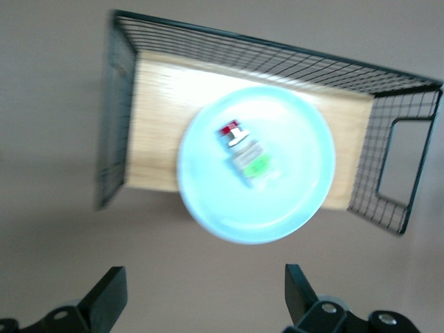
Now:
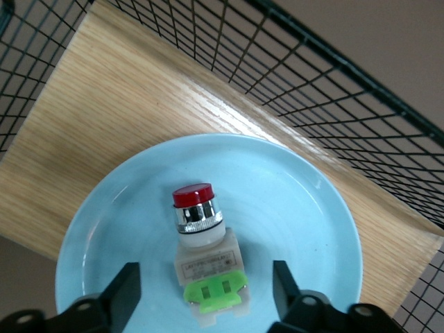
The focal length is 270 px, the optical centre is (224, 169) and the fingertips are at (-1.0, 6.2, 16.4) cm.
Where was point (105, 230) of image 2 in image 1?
[193, 164]
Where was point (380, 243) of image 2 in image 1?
[337, 117]
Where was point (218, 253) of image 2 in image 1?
[253, 148]
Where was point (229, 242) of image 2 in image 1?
[256, 140]
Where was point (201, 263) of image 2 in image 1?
[246, 155]
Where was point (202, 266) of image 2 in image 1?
[247, 157]
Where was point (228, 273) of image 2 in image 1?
[261, 156]
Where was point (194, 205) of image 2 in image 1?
[232, 130]
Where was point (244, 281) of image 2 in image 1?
[270, 157]
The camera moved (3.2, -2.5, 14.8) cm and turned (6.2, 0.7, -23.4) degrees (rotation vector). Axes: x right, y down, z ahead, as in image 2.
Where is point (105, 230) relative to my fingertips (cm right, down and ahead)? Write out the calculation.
Same point in image 1: (193, 164)
Lens distortion: small
Corrected for the turn = (193, 164) rotated by (-6.2, -0.7, 23.4) degrees = (188, 180)
Parallax in x = 188 - 105 = 83 px
Pixels from centre = 188 - 224 = -36 px
Depth = (focal length * move right - pixels from centre * move ahead) / parallax = (270 * 3.2 - (-36) * 14.8) / 83 = (864 - (-532.8)) / 83 = 1396.8 / 83 = 16.8 cm
Right of the camera = (x - centre x) * depth / focal length = (105 - 224) * 16.8 / 270 = -7.4 cm
Down from the camera = (y - centre y) * depth / focal length = (230 - 169) * 16.8 / 270 = 3.8 cm
Offset = (right, down, depth) - fingertips = (-7.4, 3.8, 16.8) - (-1.0, 6.2, 16.4) = (-6.4, -2.4, 0.4) cm
Between the fingers? no
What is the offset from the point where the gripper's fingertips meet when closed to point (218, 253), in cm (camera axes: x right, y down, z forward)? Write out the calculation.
Same point in image 1: (253, 148)
Lens distortion: small
Corrected for the turn = (253, 148) rotated by (-6.2, -0.7, 23.4) degrees = (250, 189)
Parallax in y = 189 - 253 = -64 px
Pixels from centre = 189 - 169 = 20 px
Depth = (focal length * move down - pixels from centre * move ahead) / parallax = (270 * (-2.5) - 20 * 14.8) / (-64) = (-675 - 296) / (-64) = -971 / (-64) = 15.2 cm
Right of the camera = (x - centre x) * depth / focal length = (218 - 224) * 15.2 / 270 = -0.3 cm
Down from the camera = (y - centre y) * depth / focal length = (253 - 169) * 15.2 / 270 = 4.7 cm
Offset = (right, down, depth) - fingertips = (-0.3, 4.7, 15.2) - (-1.0, 6.2, 16.4) = (0.7, -1.5, -1.2) cm
Between the fingers? maybe
